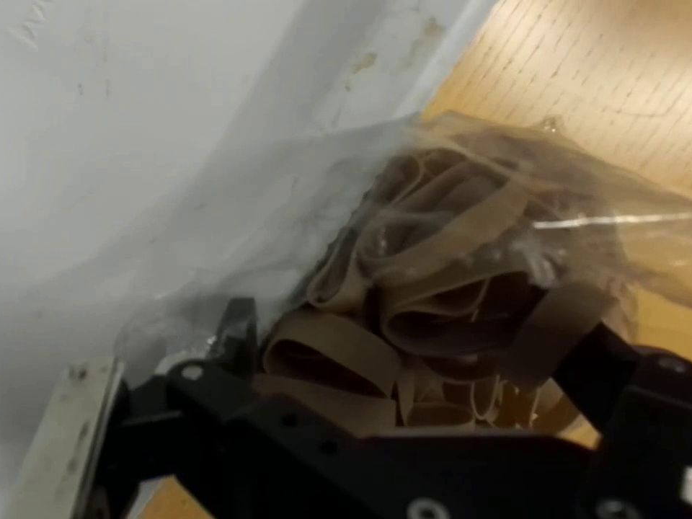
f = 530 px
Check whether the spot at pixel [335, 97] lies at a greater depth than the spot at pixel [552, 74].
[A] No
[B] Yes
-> A
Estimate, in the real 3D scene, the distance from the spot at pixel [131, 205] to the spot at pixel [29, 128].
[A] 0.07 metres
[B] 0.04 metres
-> B
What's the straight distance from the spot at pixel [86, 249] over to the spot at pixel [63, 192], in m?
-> 0.02 metres
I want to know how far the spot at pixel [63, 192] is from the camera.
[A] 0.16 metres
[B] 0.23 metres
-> A
